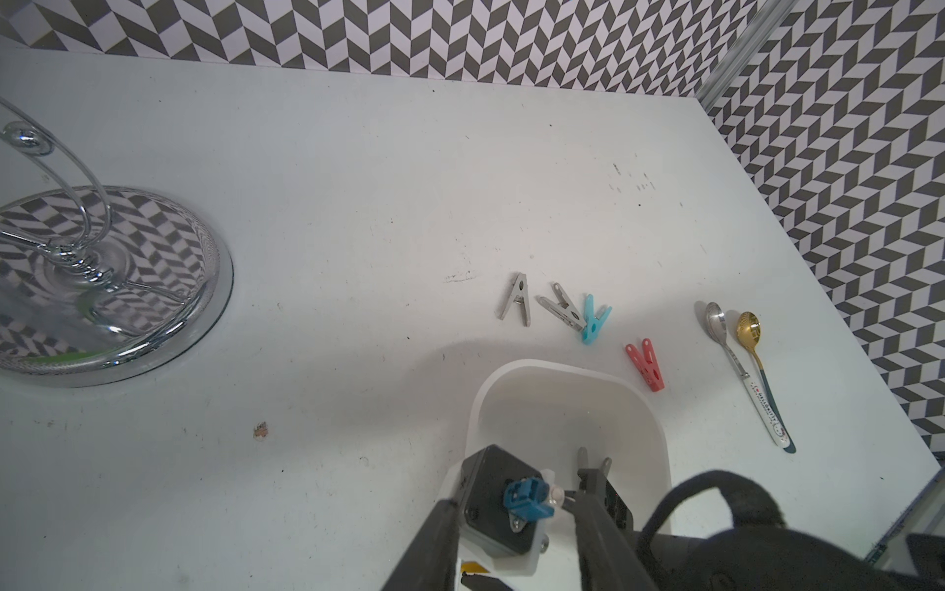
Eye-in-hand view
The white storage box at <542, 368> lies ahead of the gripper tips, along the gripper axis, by 16.4 centimeters.
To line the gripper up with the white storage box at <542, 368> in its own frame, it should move 3.5 centimeters right and 7.2 centimeters down.
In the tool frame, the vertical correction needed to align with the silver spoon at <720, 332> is 12.1 centimeters down.
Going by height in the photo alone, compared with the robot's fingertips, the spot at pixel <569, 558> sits lower.
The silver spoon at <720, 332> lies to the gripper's right.
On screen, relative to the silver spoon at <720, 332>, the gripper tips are lower.
